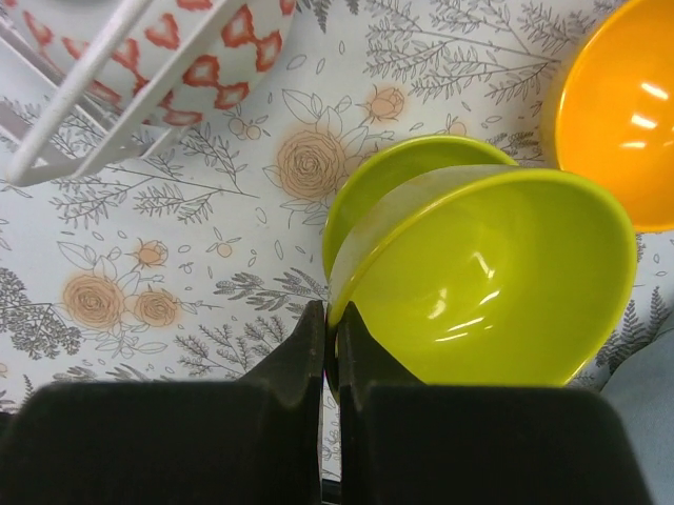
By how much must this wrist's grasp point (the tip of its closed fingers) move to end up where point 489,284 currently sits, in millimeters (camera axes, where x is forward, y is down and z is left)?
(35, -7, -69)

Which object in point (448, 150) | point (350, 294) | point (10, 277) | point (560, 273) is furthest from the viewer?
point (10, 277)

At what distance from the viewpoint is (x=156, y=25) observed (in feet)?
0.440

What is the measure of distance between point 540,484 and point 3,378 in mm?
372

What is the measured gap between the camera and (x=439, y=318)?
187mm

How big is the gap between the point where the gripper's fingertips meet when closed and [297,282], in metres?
0.126

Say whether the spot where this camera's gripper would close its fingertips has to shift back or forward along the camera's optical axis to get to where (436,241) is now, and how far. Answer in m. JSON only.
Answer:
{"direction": "forward", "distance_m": 0.023}

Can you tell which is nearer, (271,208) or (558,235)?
(558,235)

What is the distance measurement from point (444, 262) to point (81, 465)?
0.532 feet

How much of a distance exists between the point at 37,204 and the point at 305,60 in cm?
18.6

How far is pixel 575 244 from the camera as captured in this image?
0.155m

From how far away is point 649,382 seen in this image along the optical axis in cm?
25.6

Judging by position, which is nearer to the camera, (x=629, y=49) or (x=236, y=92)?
(x=236, y=92)

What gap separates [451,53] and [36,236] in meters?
0.275

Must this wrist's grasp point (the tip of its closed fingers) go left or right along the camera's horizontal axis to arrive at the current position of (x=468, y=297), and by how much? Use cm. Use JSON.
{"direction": "right", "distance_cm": 6.0}

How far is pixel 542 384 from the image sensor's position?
0.163 metres

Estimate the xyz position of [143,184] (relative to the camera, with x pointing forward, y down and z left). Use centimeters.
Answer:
(25.0, -4.4, 11.8)

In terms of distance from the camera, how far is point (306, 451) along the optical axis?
0.054 m

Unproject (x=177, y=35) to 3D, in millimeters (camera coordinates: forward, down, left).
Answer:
(137, -74, 53)

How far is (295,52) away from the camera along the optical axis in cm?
22.8

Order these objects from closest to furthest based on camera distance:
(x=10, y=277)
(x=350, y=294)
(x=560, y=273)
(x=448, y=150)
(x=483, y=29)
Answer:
(x=350, y=294), (x=560, y=273), (x=448, y=150), (x=483, y=29), (x=10, y=277)

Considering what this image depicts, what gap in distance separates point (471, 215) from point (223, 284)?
0.169 metres

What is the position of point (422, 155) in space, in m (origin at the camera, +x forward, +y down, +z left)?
(0.202, -0.050, -0.042)

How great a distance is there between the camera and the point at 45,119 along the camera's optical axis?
0.106m

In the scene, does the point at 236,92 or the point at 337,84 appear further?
the point at 337,84

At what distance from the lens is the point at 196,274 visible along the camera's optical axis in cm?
26.9

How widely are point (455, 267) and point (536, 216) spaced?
0.039 meters
